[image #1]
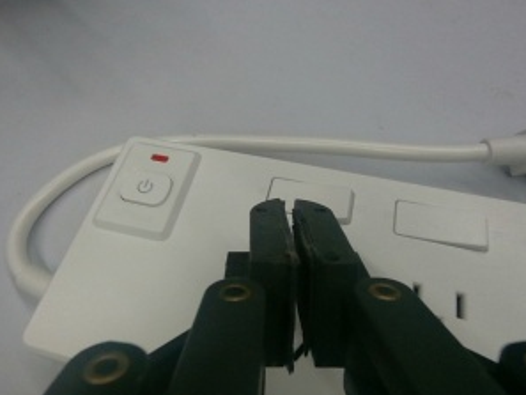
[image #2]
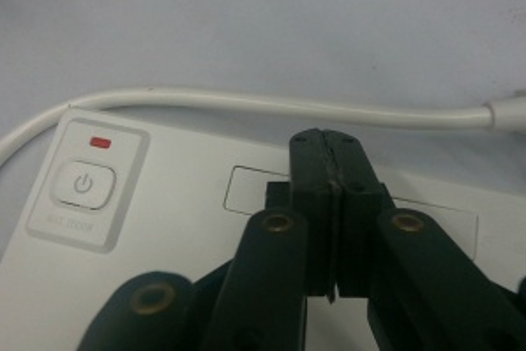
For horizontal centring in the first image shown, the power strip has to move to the left.
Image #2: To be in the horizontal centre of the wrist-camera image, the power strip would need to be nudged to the right.
